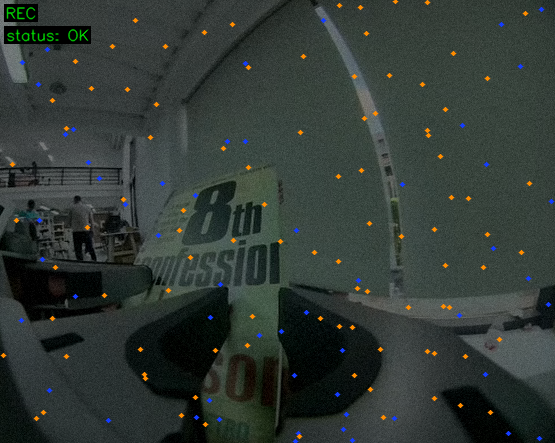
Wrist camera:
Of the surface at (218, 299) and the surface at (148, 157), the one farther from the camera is the surface at (148, 157).
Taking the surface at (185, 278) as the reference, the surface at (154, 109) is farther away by 63.1 inches.
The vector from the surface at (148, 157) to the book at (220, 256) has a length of 120.8 inches.
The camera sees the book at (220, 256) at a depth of 5.2 inches.
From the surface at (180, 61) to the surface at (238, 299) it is 86.3 inches.
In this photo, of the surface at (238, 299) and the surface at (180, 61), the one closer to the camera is the surface at (238, 299).
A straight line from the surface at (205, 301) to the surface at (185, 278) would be 2.3 inches long.
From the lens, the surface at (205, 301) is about 3.3 inches away.
